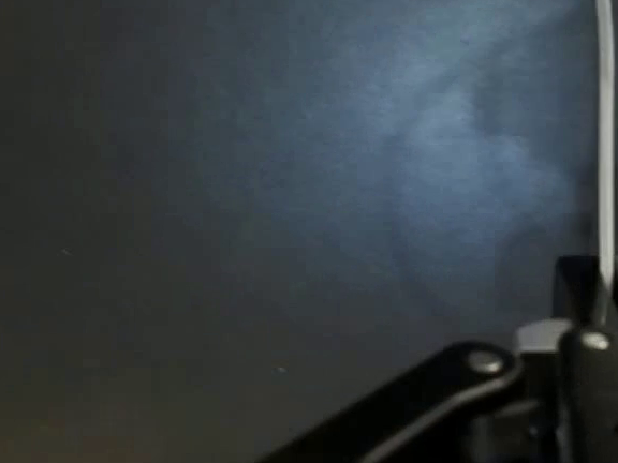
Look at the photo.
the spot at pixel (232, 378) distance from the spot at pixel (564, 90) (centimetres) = 20.9
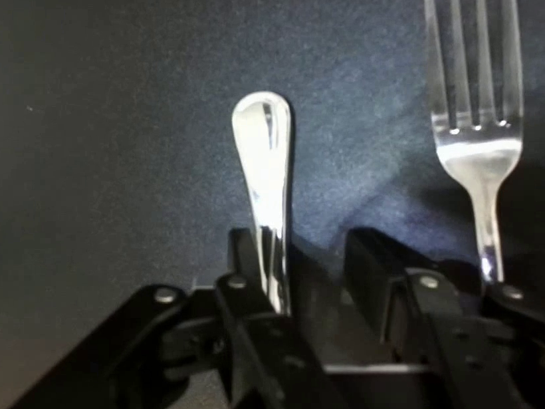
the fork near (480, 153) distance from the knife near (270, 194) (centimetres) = 7.1
